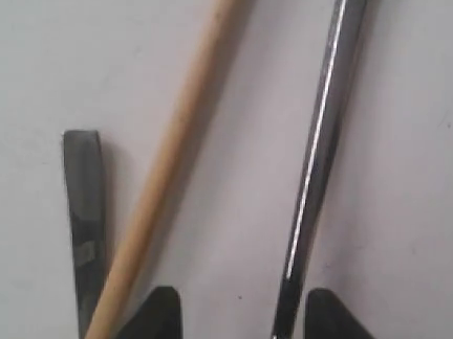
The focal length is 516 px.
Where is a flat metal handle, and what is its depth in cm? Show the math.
Position in the image: (83, 219)
Opposite edges: (82, 130), (93, 311)
Apparent size = √((93 - 82)² + (311 - 130)²) = 181 px
Actual size ≈ 5.0 cm
Distance = focal length × actual size / apparent size = 516 × 5.0 / 181 = 14.3 cm
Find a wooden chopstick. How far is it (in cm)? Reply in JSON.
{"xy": [169, 156], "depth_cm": 13.9}
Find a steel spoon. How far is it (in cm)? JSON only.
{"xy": [312, 187], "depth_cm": 13.8}
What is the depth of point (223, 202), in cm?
14.0
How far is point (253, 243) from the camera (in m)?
0.140
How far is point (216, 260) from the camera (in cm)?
14.1
